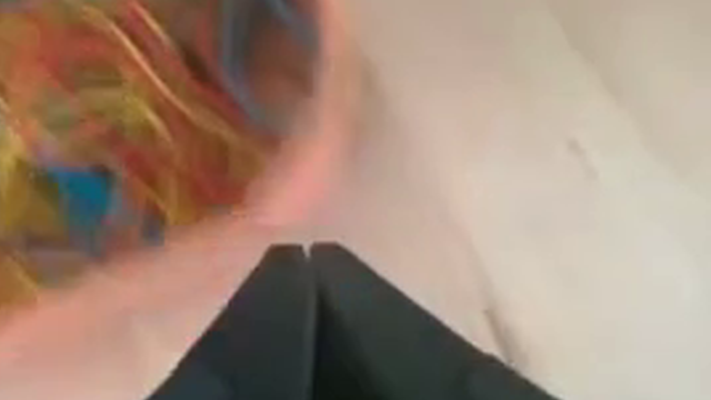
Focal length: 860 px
[request] distance from camera to point 558,255? In cm, please.
[reply] approx. 22.4 cm
[request] Need depth of point 539,170 from the camera. In cm, please.
[reply] approx. 22.8 cm
[request] So how far away from us is point 587,348 in this picture? In cm, please.
[reply] approx. 21.9 cm
[request] Roughly how far is point 653,17 from point 539,170 in the actual scene? In cm, please.
[reply] approx. 4.8 cm
[request] Has point 399,107 got more than 10 cm of space between it and the camera? Write 1 for yes and 0 for no.
[reply] 1
[request] Tell me the distance from the camera to point 494,337. In cm, please.
[reply] approx. 22.2 cm
